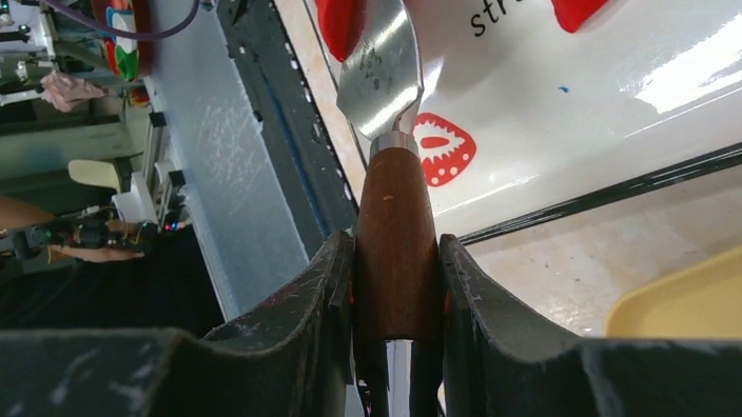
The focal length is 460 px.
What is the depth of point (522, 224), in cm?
24.3
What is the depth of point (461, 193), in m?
0.274
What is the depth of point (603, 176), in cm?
19.8
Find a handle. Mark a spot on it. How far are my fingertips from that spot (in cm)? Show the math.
Where the fingertips would meet: at (399, 245), depth ≈ 14.9 cm
Handle: at (396, 252), depth ≈ 12.4 cm
Ahead = object depth - fingertip depth = 12.4 - 14.9 = -2.5 cm
Right of the fingertips ≈ 0.0 cm
Down from the fingertips ≈ -0.1 cm
Total distance = √(ahead² + right² + down²) = √((-2.5)² + 0.0² + (-0.1)²) = 2.5 cm
